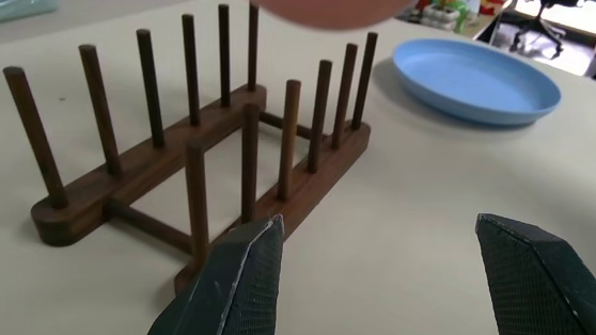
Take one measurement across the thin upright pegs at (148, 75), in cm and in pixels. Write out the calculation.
Real span ≈ 7.8 cm
Endpoints: (142, 28), (159, 148)
Apparent span = sqrt((159 - 142)^2 + (148 - 28)^2) = 121 px
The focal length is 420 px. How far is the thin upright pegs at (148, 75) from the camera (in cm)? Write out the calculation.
Depth = focal length * real span / apparent span = 420 * 7.8 / 121 = 27.1 cm
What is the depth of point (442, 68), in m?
0.523
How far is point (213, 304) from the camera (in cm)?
6.5
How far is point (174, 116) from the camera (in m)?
0.346
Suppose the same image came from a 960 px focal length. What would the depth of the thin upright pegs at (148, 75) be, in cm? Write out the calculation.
Depth = focal length * real span / apparent span = 960 * 7.8 / 121 = 61.9 cm
